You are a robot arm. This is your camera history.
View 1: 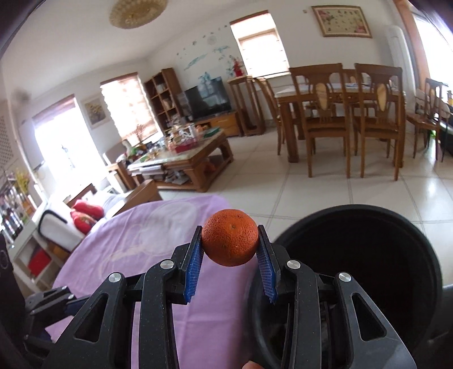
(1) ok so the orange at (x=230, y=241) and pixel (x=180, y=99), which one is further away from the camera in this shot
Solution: Pixel (x=180, y=99)
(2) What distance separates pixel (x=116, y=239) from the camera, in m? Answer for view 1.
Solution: About 0.39m
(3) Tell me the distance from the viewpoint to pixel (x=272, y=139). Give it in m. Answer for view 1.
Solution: About 2.69m
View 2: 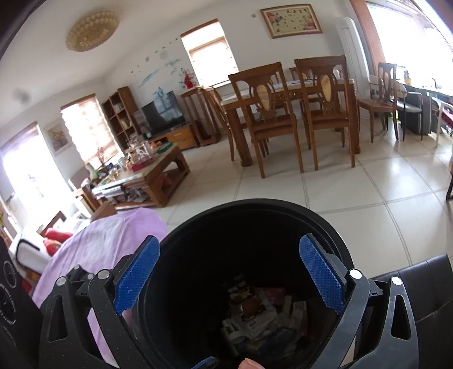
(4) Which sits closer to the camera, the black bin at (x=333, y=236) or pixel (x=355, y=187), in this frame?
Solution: The black bin at (x=333, y=236)
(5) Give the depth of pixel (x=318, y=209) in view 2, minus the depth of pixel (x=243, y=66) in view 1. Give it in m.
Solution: -1.57m
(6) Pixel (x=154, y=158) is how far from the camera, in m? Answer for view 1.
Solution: About 2.20m
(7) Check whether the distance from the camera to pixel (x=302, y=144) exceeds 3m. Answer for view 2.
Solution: Nope
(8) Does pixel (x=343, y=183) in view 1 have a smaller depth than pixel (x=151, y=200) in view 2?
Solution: Yep
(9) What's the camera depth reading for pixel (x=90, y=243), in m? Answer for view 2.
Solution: About 0.36m
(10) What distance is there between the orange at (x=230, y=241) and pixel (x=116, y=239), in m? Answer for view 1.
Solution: About 0.42m
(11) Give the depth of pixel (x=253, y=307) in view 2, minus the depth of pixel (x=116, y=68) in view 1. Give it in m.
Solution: -2.52m
